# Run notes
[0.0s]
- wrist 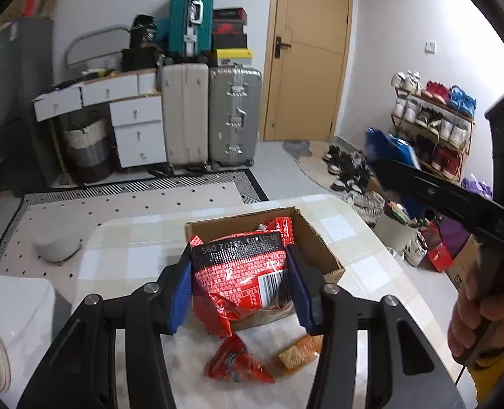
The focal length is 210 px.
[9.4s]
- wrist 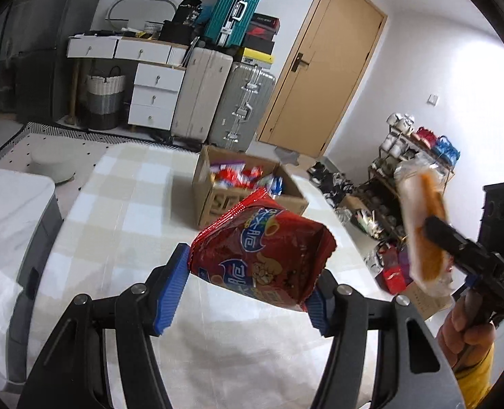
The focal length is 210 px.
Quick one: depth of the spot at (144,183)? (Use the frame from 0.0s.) 134.8cm
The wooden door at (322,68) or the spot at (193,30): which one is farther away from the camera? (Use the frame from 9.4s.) The wooden door at (322,68)
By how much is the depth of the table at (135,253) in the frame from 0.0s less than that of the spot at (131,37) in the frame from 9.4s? 50.8cm
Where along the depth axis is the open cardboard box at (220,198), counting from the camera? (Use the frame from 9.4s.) 33.1cm
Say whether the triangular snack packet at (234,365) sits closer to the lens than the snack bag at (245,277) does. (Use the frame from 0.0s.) No
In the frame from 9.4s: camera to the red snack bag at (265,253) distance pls 10.1cm
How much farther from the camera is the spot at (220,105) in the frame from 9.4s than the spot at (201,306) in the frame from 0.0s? 132.1cm
